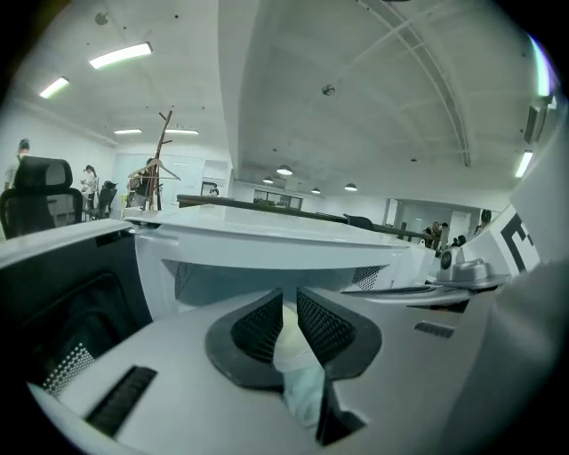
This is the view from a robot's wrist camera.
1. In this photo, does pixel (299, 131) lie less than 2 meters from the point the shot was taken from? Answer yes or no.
no
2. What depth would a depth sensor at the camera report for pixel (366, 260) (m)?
0.15
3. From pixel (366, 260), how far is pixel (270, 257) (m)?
0.12
